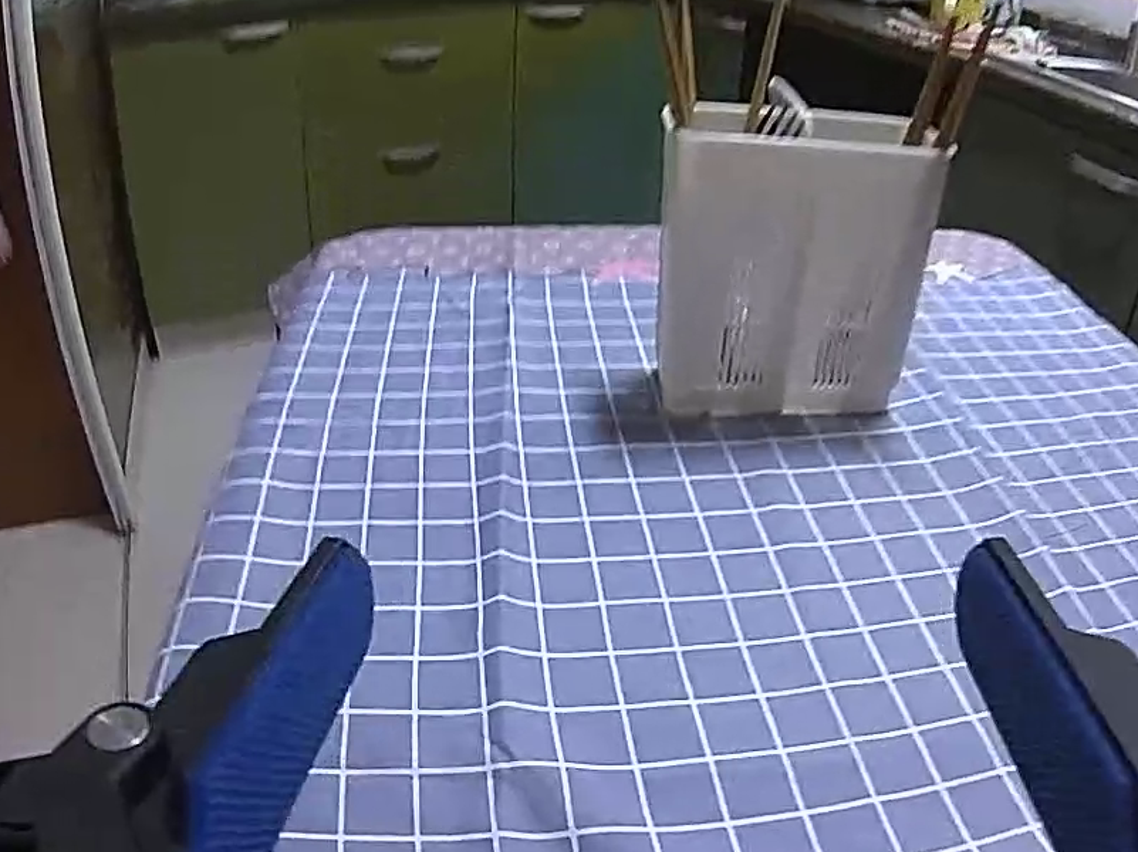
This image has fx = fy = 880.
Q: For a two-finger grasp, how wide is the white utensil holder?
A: Side to side, the width of the white utensil holder is about 5.5 in.
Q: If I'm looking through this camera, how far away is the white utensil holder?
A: From where the picture was taken, the white utensil holder is about 17.0 in away.
